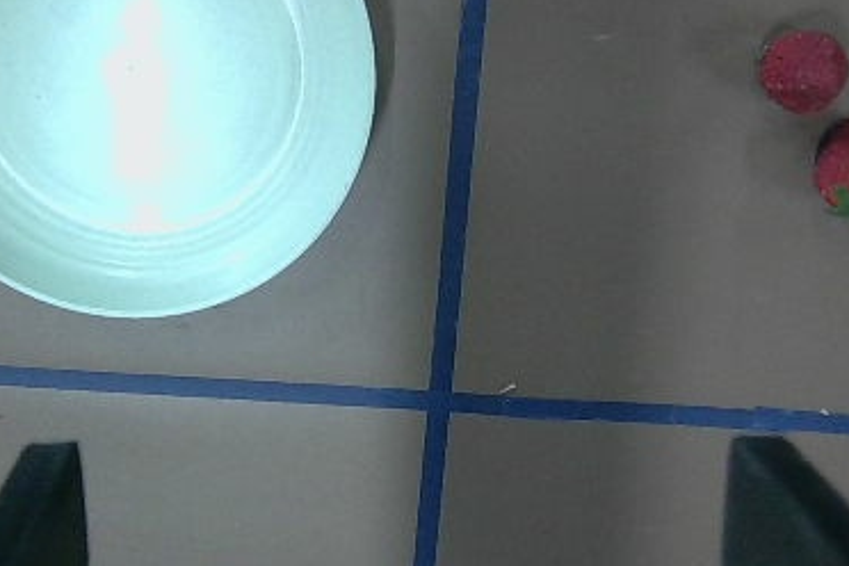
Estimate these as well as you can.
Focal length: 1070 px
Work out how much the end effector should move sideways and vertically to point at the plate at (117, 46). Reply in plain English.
That's 10.2 centimetres left and 4.4 centimetres up.
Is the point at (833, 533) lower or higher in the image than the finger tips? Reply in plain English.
The point at (833, 533) is lower in the image.
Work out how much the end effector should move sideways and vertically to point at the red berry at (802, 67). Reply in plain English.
That's 16.1 centimetres right and 3.8 centimetres up.
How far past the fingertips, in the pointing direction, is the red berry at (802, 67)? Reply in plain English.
Roughly 25.7 centimetres ahead of the tips.
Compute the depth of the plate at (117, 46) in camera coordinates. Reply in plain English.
42.8 centimetres, roughly.
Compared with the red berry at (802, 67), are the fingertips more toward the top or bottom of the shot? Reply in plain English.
The fingertips are closer to the bottom edge than the red berry at (802, 67).
